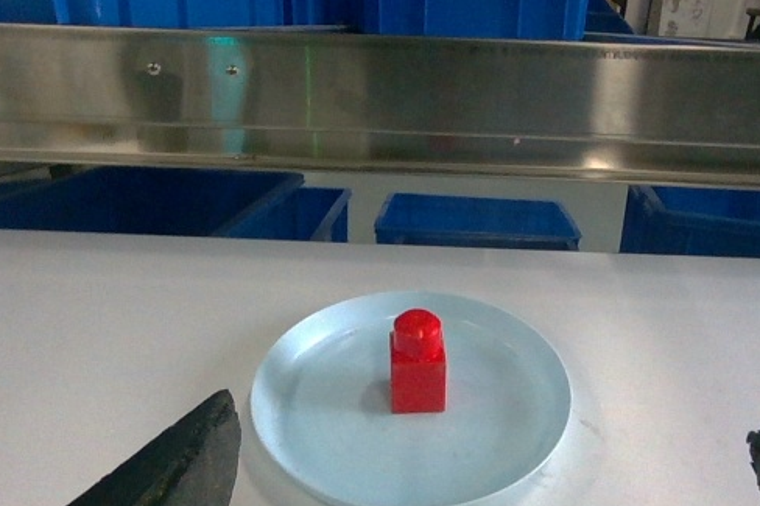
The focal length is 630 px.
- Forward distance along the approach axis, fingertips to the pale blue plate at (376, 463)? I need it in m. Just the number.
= 0.162
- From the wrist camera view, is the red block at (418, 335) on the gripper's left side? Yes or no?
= Yes
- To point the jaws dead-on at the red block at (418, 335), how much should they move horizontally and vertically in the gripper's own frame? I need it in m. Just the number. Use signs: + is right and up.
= -0.026, -0.131
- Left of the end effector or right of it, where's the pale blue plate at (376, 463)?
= left
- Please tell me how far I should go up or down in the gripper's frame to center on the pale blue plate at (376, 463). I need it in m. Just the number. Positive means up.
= -0.185
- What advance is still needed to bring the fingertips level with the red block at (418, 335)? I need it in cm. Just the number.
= 20.4
